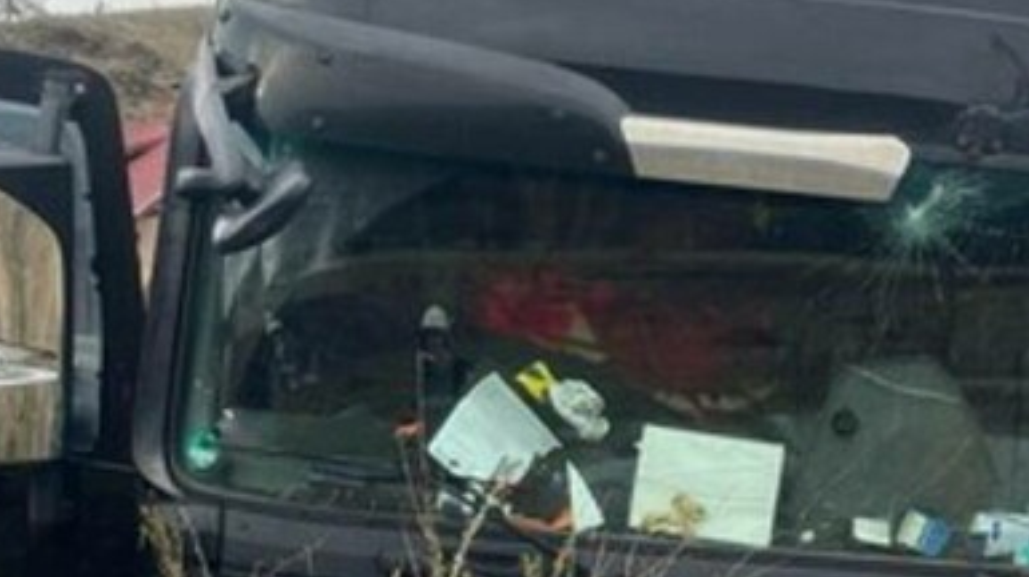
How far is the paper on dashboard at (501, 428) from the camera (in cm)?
422.7
